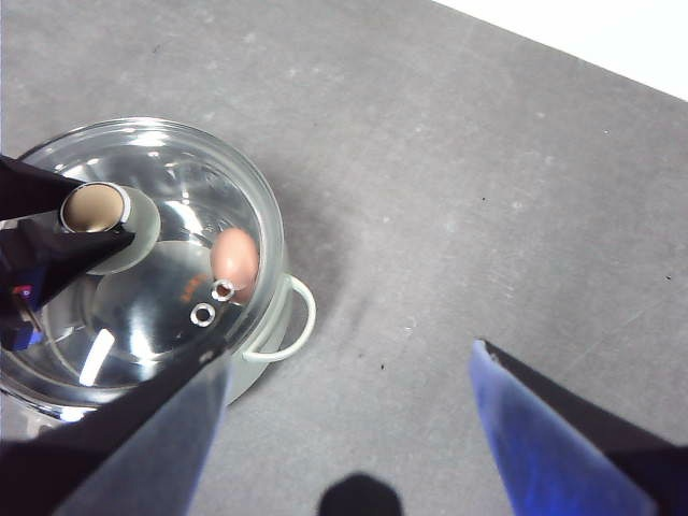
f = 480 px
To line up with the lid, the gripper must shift left.
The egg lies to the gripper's left.
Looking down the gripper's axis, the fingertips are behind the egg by 29 centimetres.
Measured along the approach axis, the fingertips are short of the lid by 28 centimetres.
